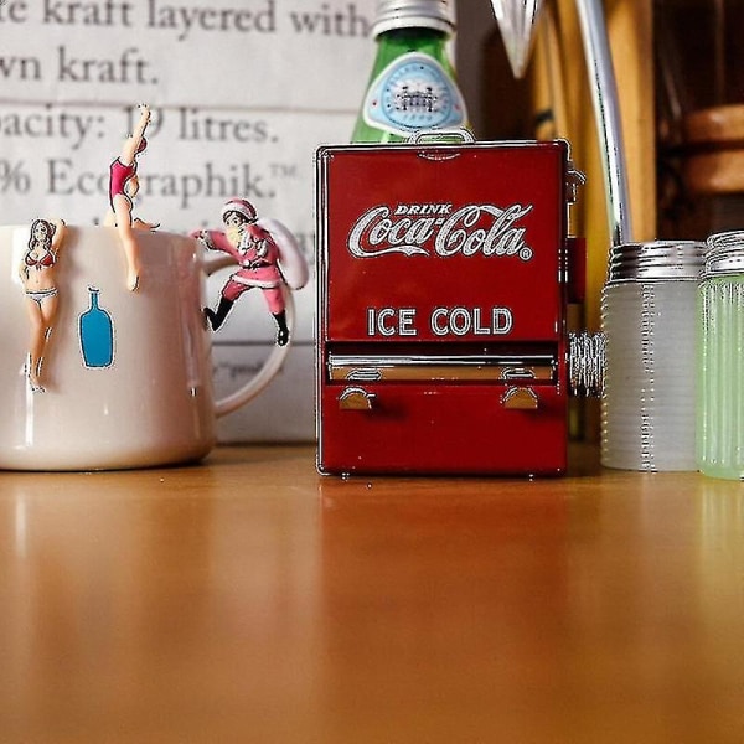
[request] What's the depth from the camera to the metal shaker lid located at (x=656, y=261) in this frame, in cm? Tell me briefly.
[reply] Looks like 52.7 cm.
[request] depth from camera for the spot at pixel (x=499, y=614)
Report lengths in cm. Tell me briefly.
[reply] That's 33.5 cm.
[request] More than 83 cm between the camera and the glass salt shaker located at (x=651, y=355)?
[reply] no
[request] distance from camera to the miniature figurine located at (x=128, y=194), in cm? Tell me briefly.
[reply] Around 54.3 cm.
